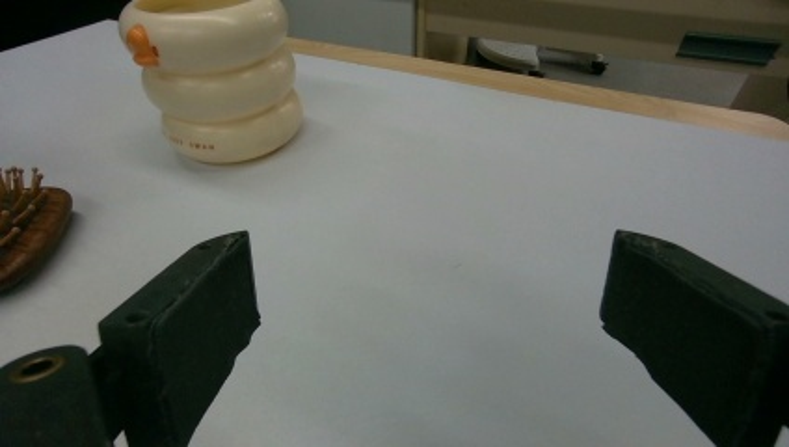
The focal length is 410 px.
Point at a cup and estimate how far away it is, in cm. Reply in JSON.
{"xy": [218, 79], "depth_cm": 24.8}
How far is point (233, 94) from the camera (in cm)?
25.4
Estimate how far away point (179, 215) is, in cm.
24.9
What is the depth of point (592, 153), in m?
0.291
